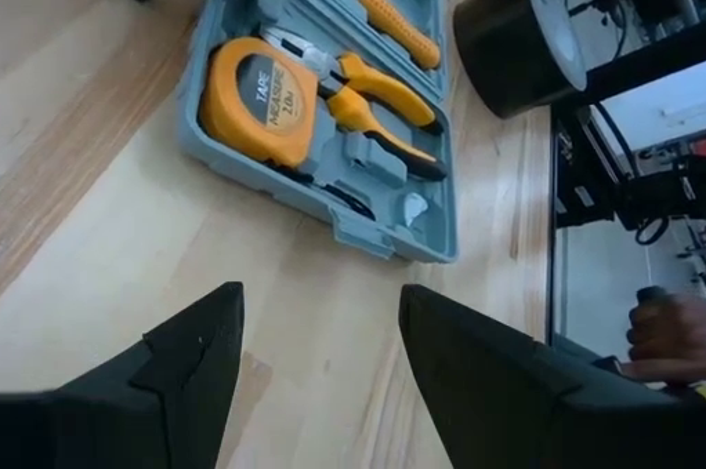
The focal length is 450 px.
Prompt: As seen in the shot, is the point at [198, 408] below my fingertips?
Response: Yes

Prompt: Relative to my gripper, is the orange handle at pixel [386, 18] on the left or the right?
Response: Right

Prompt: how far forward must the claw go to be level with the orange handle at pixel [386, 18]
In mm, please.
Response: 255 millimetres

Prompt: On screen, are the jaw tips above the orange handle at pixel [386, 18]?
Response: No

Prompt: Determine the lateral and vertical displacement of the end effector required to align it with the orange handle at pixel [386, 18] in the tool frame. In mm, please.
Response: 58 millimetres to the right / 86 millimetres up

